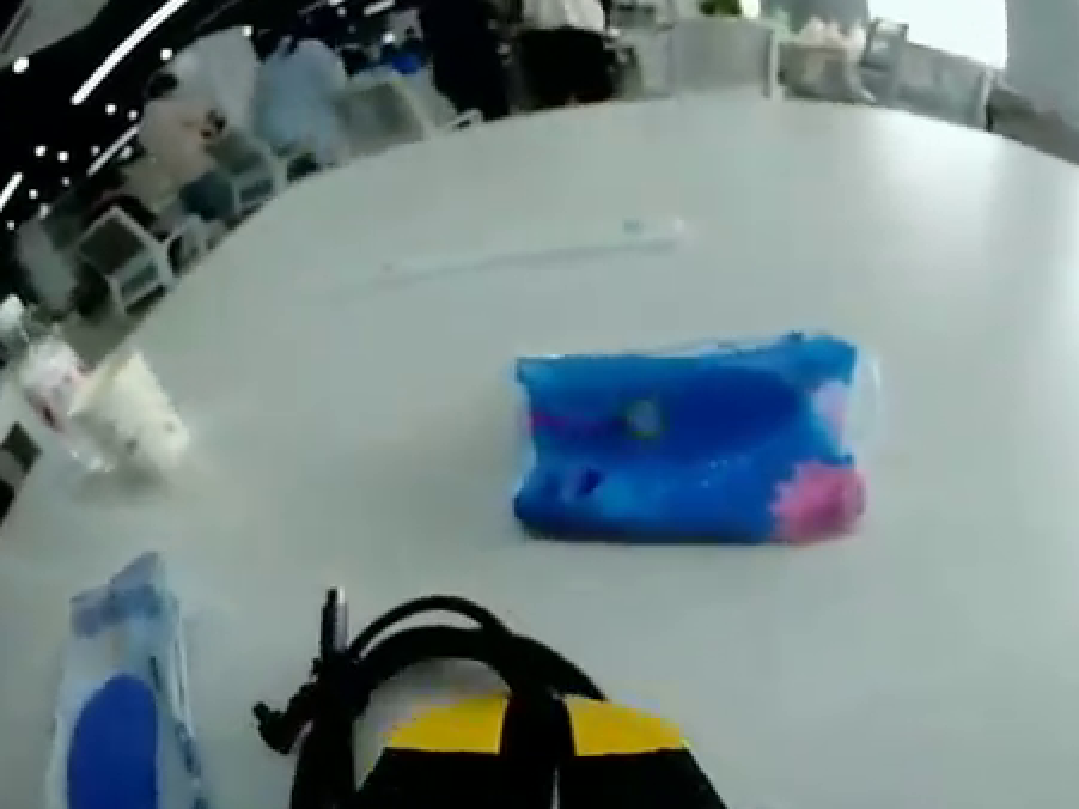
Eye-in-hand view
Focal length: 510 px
From this view, does the blue pouch appear narrower than 5 in?
[1] Yes
[2] No
1
Where the blue pouch at [690, 441] currently is, that's where the cup at [139, 417] should go; what's the move in the camera's left/right, up/down and forward/back directions?
[1] 12.5 in to the left, 1.0 in down and 2.9 in back
[2] 12.5 in to the right, 1.0 in down and 2.9 in back
[3] 12.5 in to the left, 1.0 in up and 2.9 in back
[4] 12.5 in to the right, 1.0 in up and 2.9 in back
2
